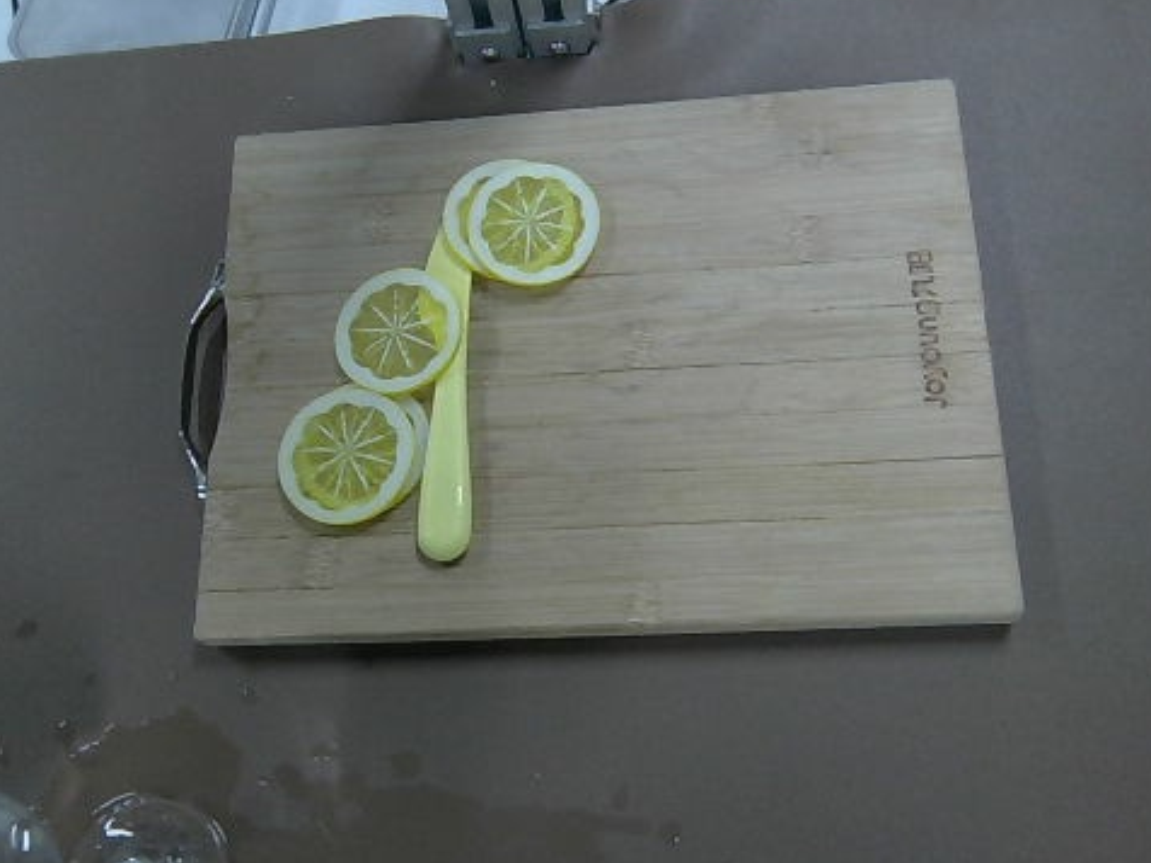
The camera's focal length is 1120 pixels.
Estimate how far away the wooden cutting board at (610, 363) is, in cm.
47.4
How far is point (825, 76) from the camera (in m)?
0.515
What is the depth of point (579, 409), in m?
0.467
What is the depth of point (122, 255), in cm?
53.5
